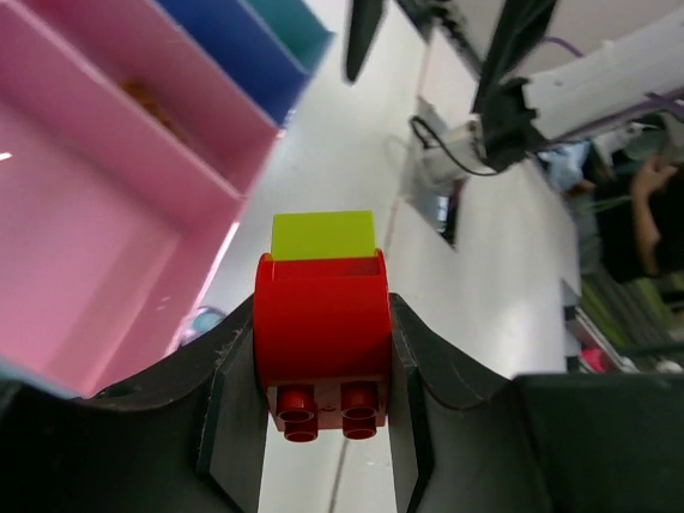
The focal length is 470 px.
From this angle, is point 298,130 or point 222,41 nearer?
point 222,41

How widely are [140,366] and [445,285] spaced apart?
426 mm

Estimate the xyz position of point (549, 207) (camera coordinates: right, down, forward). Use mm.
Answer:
(456, -107, 1020)

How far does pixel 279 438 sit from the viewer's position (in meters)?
0.372

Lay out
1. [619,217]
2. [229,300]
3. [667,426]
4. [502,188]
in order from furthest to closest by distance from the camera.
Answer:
[619,217], [502,188], [229,300], [667,426]

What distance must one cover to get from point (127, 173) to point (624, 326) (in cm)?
450.8

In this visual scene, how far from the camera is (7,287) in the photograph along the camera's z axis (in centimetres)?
26.2

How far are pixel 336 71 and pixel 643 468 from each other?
1.885 feet

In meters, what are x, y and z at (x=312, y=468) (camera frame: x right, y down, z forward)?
(-0.024, 0.173, 0.388)

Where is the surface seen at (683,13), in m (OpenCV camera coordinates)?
(0.324, -0.230, 0.431)

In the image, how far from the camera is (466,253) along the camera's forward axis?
672mm

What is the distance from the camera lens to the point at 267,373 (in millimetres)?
114

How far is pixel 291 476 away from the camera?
1.219 ft

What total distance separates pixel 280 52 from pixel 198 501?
370 millimetres

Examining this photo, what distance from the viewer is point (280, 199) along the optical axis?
1.431 ft

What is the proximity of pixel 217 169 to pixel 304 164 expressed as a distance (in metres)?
0.109

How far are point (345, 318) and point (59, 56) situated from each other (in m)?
0.240

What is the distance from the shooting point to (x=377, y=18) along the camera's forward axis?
0.261 metres

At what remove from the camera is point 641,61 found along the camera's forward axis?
455mm

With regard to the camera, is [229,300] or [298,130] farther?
[298,130]

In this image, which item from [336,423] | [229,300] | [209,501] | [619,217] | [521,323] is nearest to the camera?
[209,501]

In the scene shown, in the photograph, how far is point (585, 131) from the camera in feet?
1.703

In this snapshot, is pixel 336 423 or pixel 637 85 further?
pixel 637 85
